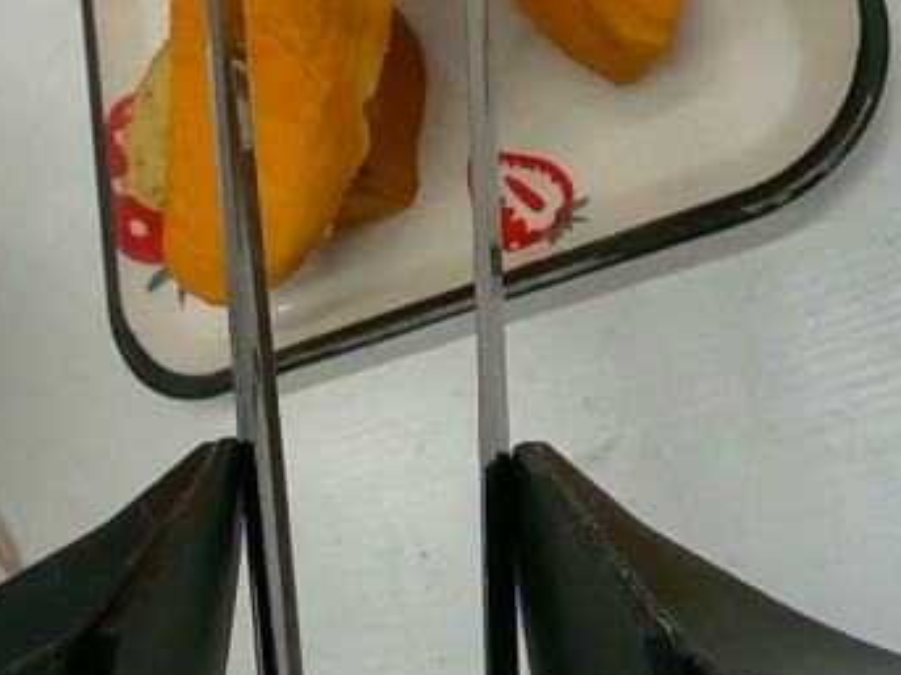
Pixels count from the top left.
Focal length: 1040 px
Should the gripper translate right or left in the image frame to decrease separation from the white strawberry-print tray at pixel (763,93)?
right

If the gripper travels 20 cm the way it's pointing, do its fingertips stop short of the point level with the white strawberry-print tray at pixel (763,93)?
no

